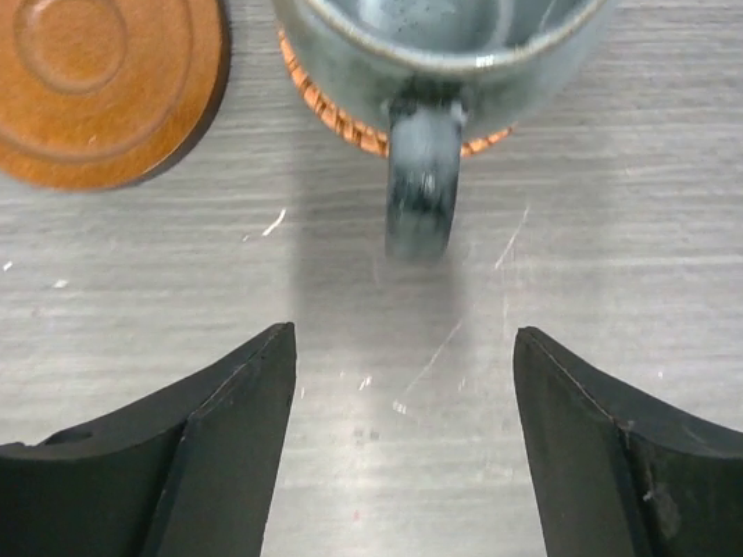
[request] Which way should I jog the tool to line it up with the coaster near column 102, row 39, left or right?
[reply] left
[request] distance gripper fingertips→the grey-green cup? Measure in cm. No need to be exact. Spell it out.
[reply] eleven centimetres
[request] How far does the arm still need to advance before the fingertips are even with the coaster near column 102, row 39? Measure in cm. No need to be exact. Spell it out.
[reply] eleven centimetres
